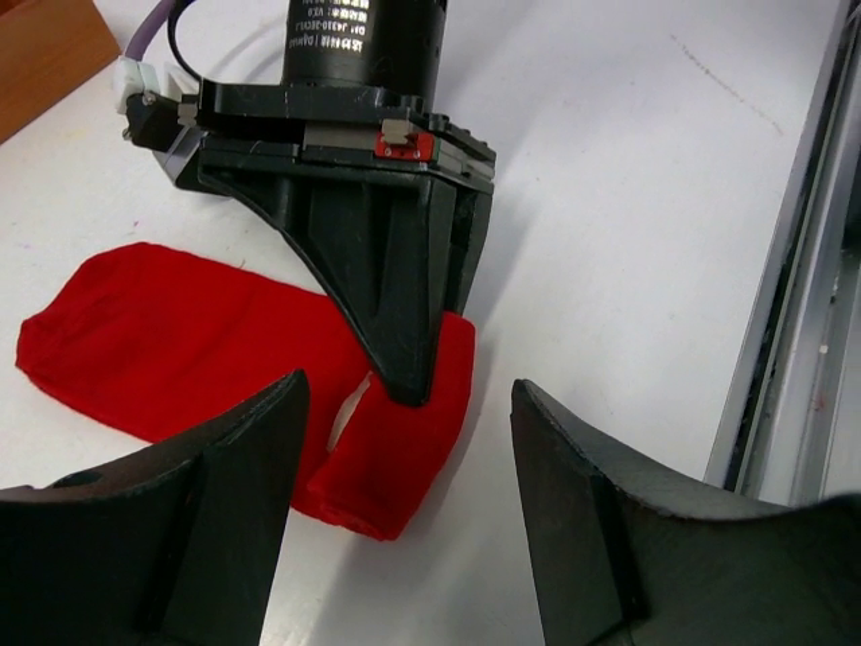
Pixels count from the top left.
How big is the gap between the gripper tips and the red sock near (163, 338)?
13.2 cm.
